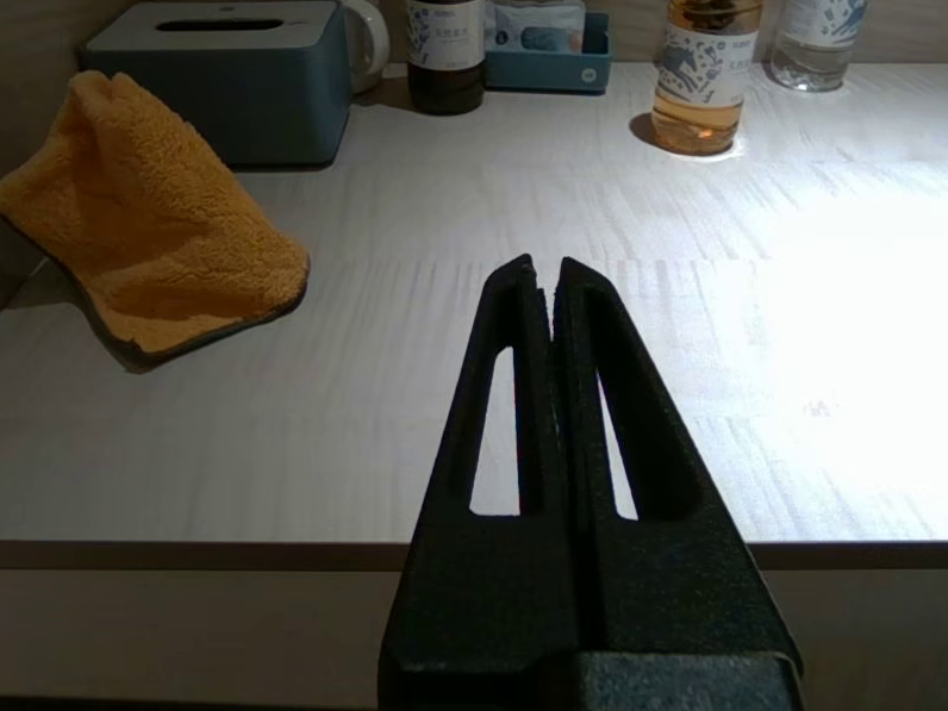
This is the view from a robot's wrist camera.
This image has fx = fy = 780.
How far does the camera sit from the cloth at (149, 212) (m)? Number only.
0.396
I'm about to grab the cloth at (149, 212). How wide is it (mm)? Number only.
146
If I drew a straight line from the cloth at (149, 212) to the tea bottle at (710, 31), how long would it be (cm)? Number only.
37.4
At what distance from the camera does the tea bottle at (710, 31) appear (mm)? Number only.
519
